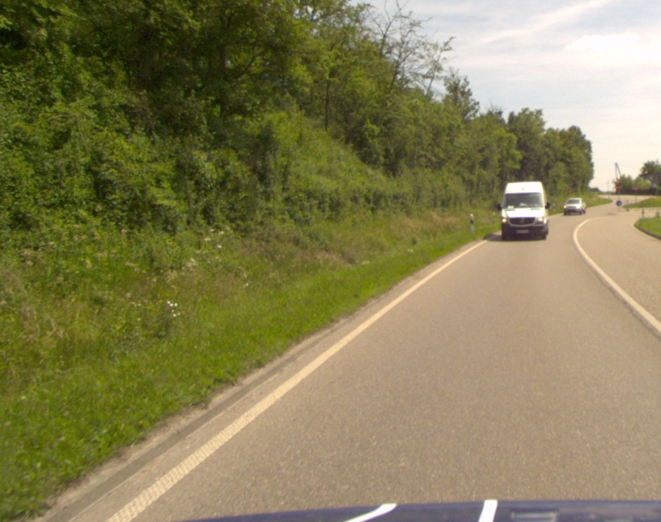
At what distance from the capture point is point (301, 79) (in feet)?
53.6

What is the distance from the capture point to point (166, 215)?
475 inches

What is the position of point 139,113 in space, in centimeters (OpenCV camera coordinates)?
(-335, -283, 1213)

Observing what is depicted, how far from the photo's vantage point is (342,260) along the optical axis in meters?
17.3

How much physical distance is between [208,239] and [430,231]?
51.0 ft

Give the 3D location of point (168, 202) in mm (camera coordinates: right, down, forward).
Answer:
(-2710, -1108, 11694)

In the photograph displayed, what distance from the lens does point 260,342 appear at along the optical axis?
731cm

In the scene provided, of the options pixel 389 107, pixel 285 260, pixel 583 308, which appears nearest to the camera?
pixel 583 308

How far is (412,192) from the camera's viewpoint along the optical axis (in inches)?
1129

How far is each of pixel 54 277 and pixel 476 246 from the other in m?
16.2

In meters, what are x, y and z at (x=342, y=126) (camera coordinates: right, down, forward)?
(0.90, -7.08, 30.93)

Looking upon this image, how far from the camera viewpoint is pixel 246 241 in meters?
14.7

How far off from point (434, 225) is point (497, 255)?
710 centimetres

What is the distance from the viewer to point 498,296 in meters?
10.3

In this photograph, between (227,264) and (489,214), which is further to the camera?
(489,214)

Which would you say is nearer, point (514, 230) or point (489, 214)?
point (514, 230)

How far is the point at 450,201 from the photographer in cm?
3561

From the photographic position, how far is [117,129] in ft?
37.5

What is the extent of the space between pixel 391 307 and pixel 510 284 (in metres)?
3.27

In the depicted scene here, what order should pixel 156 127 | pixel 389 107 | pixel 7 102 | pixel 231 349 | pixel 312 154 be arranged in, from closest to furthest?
pixel 231 349 < pixel 7 102 < pixel 156 127 < pixel 312 154 < pixel 389 107

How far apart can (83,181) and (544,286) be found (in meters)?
8.36

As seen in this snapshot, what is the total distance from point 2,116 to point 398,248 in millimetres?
12451
